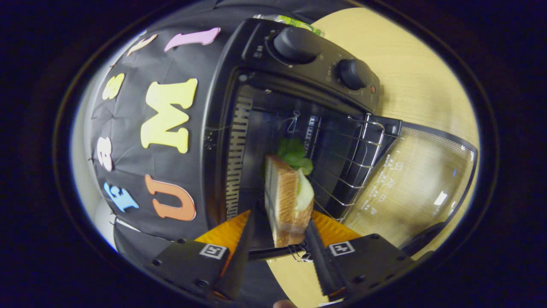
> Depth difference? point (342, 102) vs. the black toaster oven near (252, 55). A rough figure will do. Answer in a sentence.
Point (342, 102) is 4 cm farther back.
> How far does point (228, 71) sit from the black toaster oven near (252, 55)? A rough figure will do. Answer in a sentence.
My estimate is 2 cm.
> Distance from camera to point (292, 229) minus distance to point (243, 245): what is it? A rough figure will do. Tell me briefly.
By about 3 cm.
